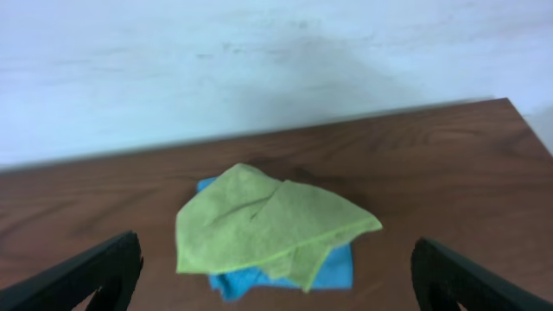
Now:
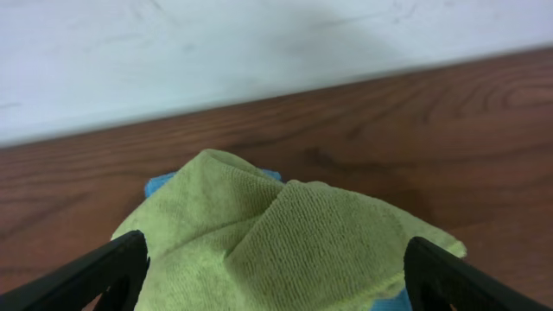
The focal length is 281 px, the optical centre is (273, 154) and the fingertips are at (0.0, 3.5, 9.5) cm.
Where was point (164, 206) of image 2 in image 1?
[212, 195]
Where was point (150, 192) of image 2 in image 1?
[201, 188]
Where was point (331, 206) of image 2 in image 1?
[305, 195]
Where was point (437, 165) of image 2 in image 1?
[378, 179]
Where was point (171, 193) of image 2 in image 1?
[216, 188]
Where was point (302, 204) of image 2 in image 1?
[291, 193]
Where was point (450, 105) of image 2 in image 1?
[390, 140]
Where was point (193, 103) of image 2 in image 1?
[224, 133]
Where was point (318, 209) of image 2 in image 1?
[298, 196]
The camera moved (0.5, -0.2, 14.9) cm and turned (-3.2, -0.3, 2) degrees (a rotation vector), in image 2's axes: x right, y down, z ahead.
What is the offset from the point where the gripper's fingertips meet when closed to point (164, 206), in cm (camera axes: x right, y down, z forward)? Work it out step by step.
Match in image 1: (212, 195)
Lens distortion: small
Corrected for the turn = (212, 195) rotated by (3.2, 0.3, -2) degrees = (215, 181)
Shift in x = 215 - 164 = 51 px
Pixels from centre = 215 - 273 = -58 px
Depth = (focal length * move right - pixels from centre * move ahead) / shift = (281 * 0.5 - (-58) * 14.9) / 51 = (140.5 - (-864.2)) / 51 = 1004.7 / 51 = 19.7 cm
Right of the camera = (x - centre x) * depth / focal length = (164 - 273) * 19.7 / 281 = -7.6 cm
Down from the camera = (y - centre y) * depth / focal length = (206 - 154) * 19.7 / 281 = 3.6 cm
From the fingertips = (right, down, depth) - fingertips = (-7.6, 3.6, 19.7) - (0.0, 3.5, 9.5) = (-7.6, 0.1, 10.2) cm
Is that point where the fingertips would close? no
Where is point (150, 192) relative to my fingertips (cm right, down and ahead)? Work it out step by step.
Match in image 1: (201, 188)
Lens distortion: small
Corrected for the turn = (201, 188) rotated by (3.2, 0.3, -2) degrees = (204, 175)
Shift in x = 204 - 150 = 54 px
Pixels from centre = 204 - 273 = -69 px
Depth = (focal length * move right - pixels from centre * move ahead) / shift = (281 * 0.5 - (-69) * 14.9) / 54 = (140.5 - (-1028.1)) / 54 = 1168.6 / 54 = 21.6 cm
Right of the camera = (x - centre x) * depth / focal length = (150 - 273) * 21.6 / 281 = -9.5 cm
Down from the camera = (y - centre y) * depth / focal length = (192 - 154) * 21.6 / 281 = 2.9 cm
From the fingertips = (right, down, depth) - fingertips = (-9.5, 2.9, 21.6) - (0.0, 3.5, 9.5) = (-9.5, -0.6, 12.1) cm
Is that point where the fingertips would close? no
